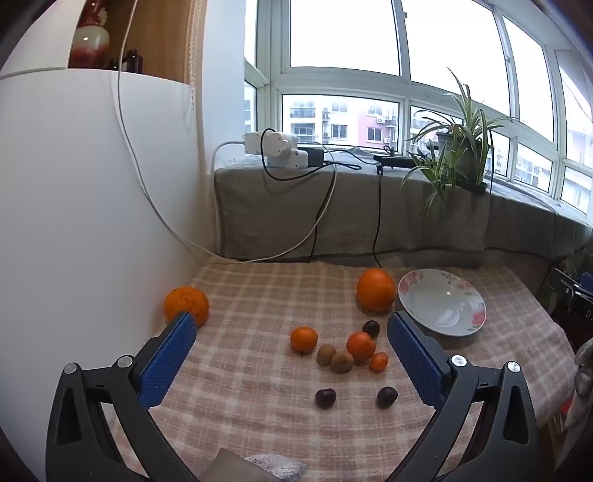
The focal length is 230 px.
1. What's the z-distance of pixel (x=326, y=120) from the camera?
42.2 inches.
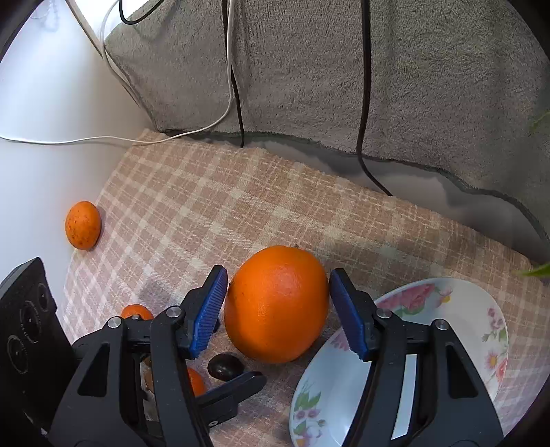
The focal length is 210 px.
2. What's the z-distance of pixel (x=276, y=186) from the camera?
7.8 inches.
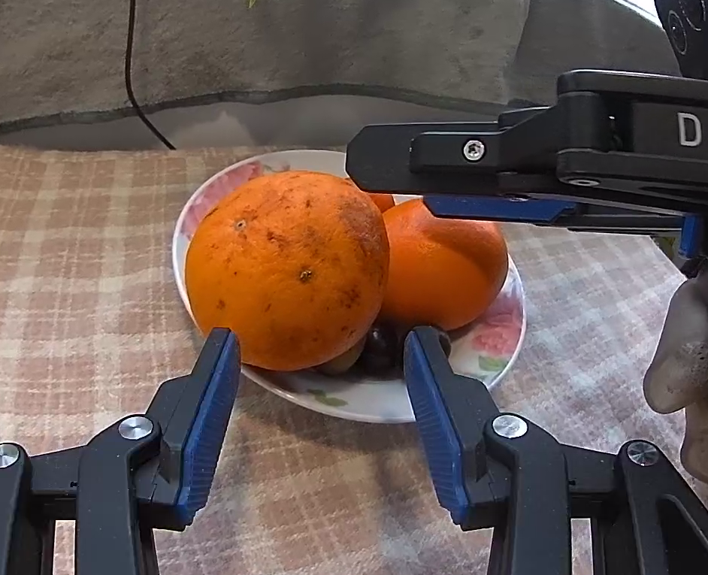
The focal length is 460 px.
3. What's the z-distance of pixel (x=35, y=122) from the camera?
10.2 inches.
